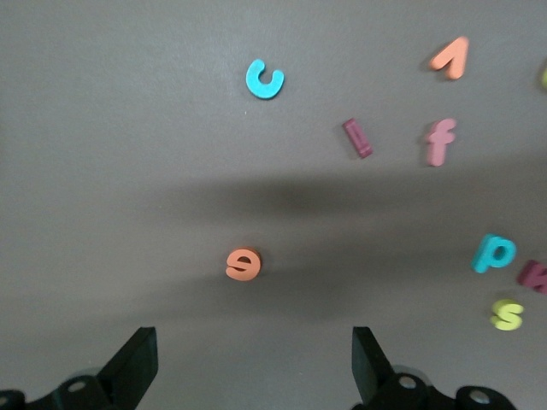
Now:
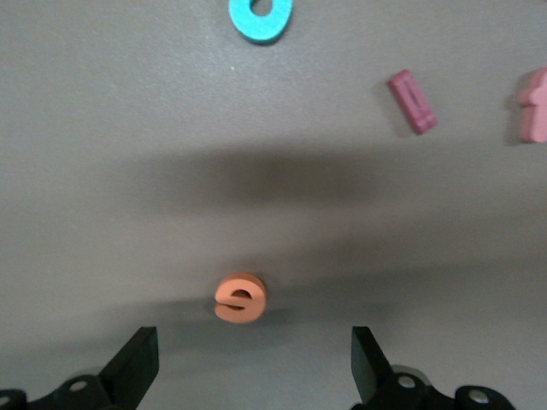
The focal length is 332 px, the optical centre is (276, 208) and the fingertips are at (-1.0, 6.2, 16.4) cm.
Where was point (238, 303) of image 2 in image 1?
[242, 266]
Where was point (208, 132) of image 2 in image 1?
[228, 152]
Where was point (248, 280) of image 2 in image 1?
[249, 250]
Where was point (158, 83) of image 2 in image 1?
[198, 119]
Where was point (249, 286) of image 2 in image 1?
[250, 254]
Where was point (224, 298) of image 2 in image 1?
[232, 262]
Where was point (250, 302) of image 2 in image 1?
[250, 266]
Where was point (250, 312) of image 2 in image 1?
[250, 272]
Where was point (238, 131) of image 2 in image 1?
[247, 152]
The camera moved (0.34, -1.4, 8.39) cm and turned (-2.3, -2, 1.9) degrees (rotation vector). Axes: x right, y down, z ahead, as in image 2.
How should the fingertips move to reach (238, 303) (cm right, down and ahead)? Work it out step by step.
Match in image 1: (242, 266)
Lens distortion: small
With the camera's turn undone = (242, 266) rotated by (2.3, 2, -1.9) degrees = (256, 253)
Disparity in y = 253 − 303 = -50 px
Pixels from centre = 253 − 208 = 45 px
Depth = (focal length × move down − pixels from centre × move ahead) / disparity = (332 × (-1.4) − 45 × 8.39) / (-50) = (-464.8 − 377.55) / (-50) = -842.35 / (-50) = 16.8 cm
Right of the camera = (x − centre x) × depth / focal length = (238 − 276) × 16.8 / 332 = -1.9 cm
Down from the camera = (y − centre y) × depth / focal length = (303 − 208) × 16.8 / 332 = 4.8 cm
From the fingertips = (right, down, depth) − fingertips = (-1.9, 4.8, 16.8) − (-1.0, 6.2, 16.4) = (-0.9, -1.4, 0.4) cm
If I closed now, would that point be between the fingertips? maybe
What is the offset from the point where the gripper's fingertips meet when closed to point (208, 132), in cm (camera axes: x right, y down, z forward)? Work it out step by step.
Match in image 1: (228, 152)
Lens distortion: small
With the camera's turn undone = (228, 152) rotated by (2.3, 2, -1.9) degrees = (237, 140)
Disparity in x = 237 − 208 = 29 px
Pixels from centre = 237 − 276 = -39 px
Depth = (focal length × move right − pixels from centre × move ahead) / disparity = (332 × 0.34 − (-39) × 8.39) / 29 = (112.88 − (-327.21)) / 29 = 440.09 / 29 = 15.2 cm
Right of the camera = (x − centre x) × depth / focal length = (208 − 276) × 15.2 / 332 = -3.1 cm
Down from the camera = (y − centre y) × depth / focal length = (132 − 208) × 15.2 / 332 = -3.5 cm
From the fingertips = (right, down, depth) − fingertips = (-3.1, -3.5, 15.2) − (-1.0, 6.2, 16.4) = (-2.1, -9.7, -1.2) cm
If I closed now, would that point be between the fingertips? no
